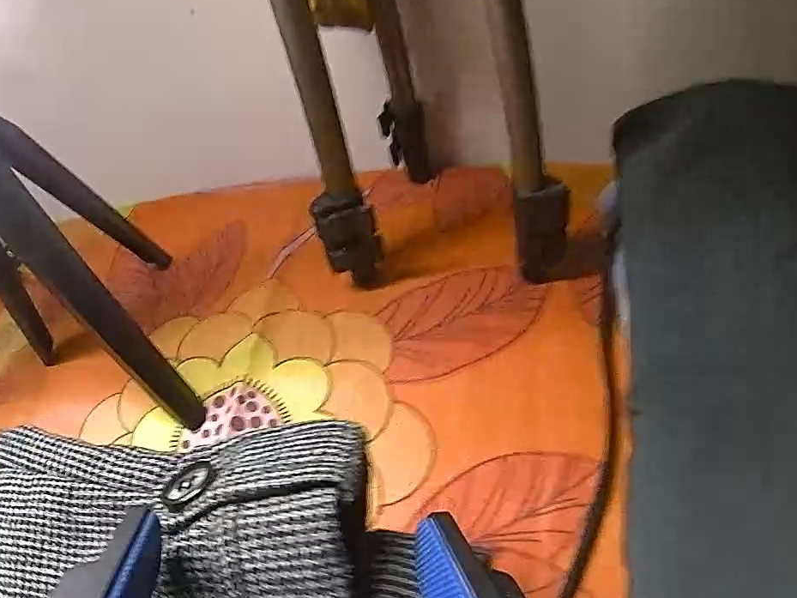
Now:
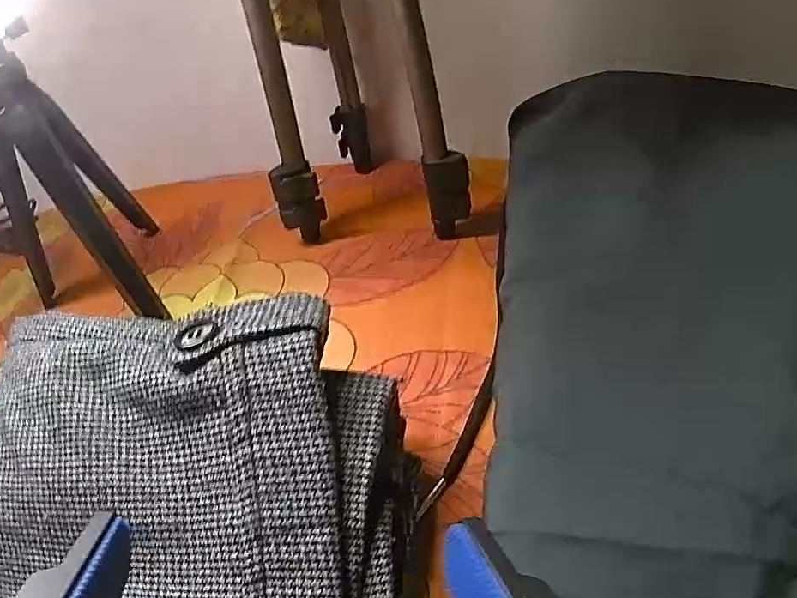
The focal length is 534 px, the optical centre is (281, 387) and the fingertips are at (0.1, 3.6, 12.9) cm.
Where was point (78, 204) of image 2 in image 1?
[55, 263]
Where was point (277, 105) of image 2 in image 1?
[316, 112]
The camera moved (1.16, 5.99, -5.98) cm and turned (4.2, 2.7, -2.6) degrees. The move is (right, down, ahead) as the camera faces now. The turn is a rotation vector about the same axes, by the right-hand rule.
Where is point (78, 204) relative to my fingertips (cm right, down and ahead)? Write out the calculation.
Same point in image 1: (55, 263)
Lens distortion: too large to triangulate
Depth by eye ≈ 25.5 cm
Right of the camera ≈ -10.7 cm
Down from the camera ≈ -9.6 cm
Offset = (right, down, depth) - fingertips = (-10.7, -9.6, 25.5) - (0.1, 3.6, 12.9) = (-10.8, -13.2, 12.6) cm
Between the fingers? no
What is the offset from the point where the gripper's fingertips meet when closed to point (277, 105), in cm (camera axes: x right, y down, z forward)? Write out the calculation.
Same point in image 1: (316, 112)
Lens distortion: too large to triangulate
Depth by eye ≈ 25.2 cm
Right of the camera ≈ -0.2 cm
Down from the camera ≈ -14.8 cm
Offset = (right, down, depth) - fingertips = (-0.2, -14.8, 25.2) - (0.1, 3.6, 12.9) = (-0.3, -18.4, 12.3) cm
Between the fingers? no
